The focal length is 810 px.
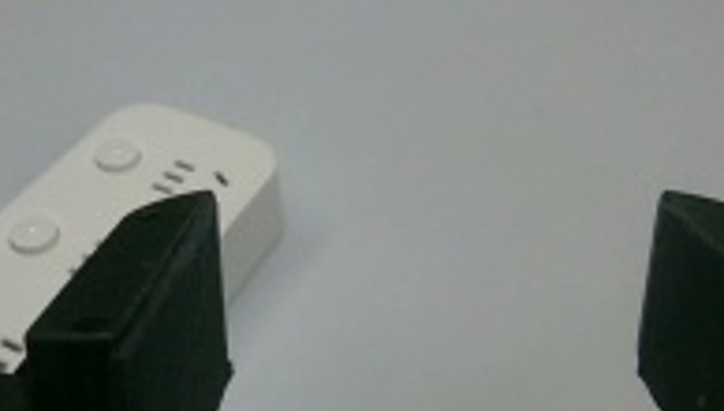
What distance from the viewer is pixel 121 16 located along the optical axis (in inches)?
15.96

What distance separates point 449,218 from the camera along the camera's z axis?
30.9 centimetres

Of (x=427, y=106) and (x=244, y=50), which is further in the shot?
(x=244, y=50)

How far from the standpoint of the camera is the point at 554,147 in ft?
1.123

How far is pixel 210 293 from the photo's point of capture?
10.4 centimetres

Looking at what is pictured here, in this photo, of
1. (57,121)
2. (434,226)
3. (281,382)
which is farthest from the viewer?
(57,121)

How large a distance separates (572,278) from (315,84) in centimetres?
14.9

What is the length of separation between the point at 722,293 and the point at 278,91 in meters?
0.293

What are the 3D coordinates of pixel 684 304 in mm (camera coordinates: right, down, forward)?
(40, 12, 98)

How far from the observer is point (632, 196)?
0.321 m

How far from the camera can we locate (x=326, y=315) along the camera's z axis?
0.273m

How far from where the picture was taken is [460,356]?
0.261 meters

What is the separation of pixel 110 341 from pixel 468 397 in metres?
0.190

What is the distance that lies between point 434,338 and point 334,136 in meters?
0.112

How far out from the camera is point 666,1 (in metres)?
0.435

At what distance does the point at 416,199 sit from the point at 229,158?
7.6cm

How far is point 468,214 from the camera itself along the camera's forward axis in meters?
0.311

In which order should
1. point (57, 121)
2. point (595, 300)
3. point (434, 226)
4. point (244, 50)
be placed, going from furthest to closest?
point (244, 50)
point (57, 121)
point (434, 226)
point (595, 300)

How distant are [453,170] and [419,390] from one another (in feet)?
0.355

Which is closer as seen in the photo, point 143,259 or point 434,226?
point 143,259

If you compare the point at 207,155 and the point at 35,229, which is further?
the point at 207,155

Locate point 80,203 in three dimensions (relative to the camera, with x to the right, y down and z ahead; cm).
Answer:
(-9.1, 0.0, 26.5)

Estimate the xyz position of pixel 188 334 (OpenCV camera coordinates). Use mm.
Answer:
(-20, 15, 94)
